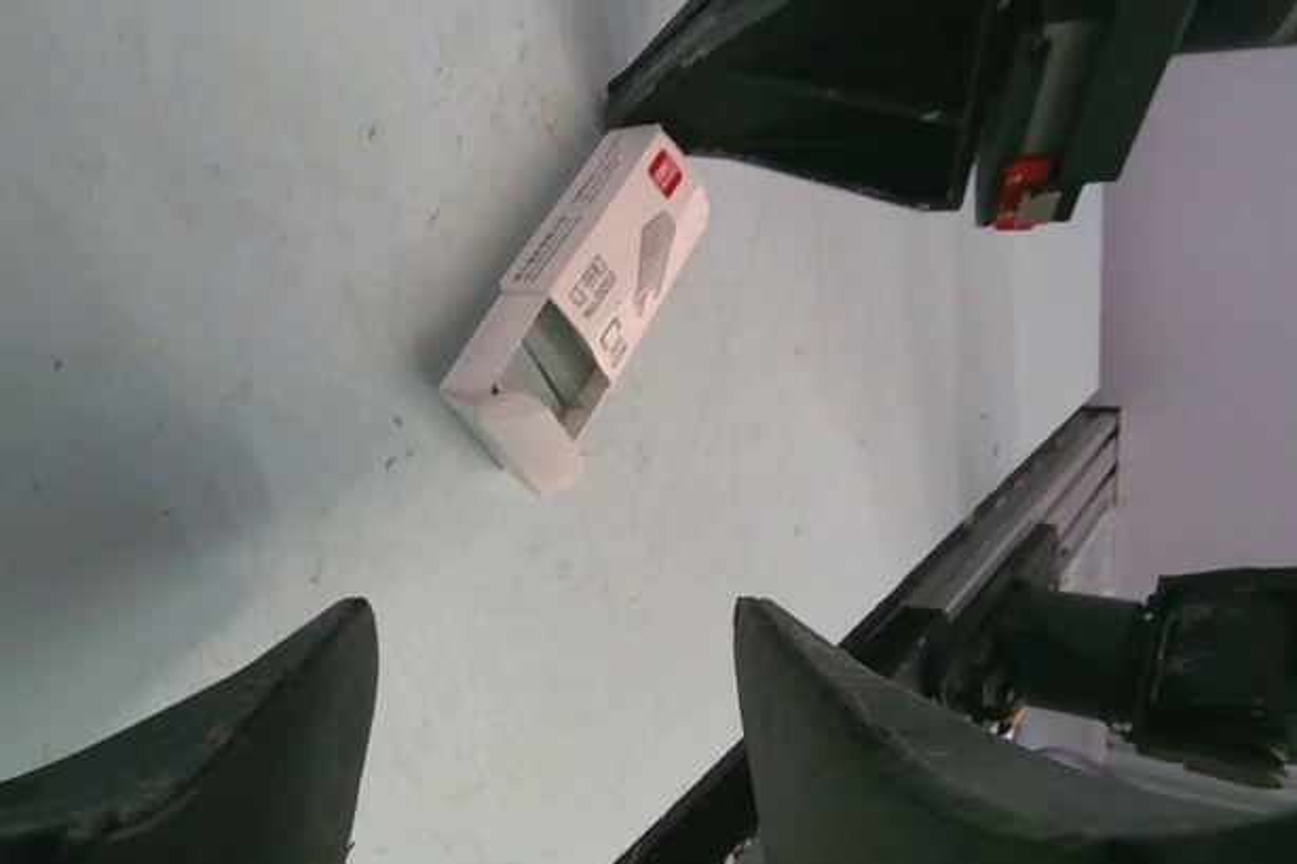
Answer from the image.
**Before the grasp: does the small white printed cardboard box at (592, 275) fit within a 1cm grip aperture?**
no

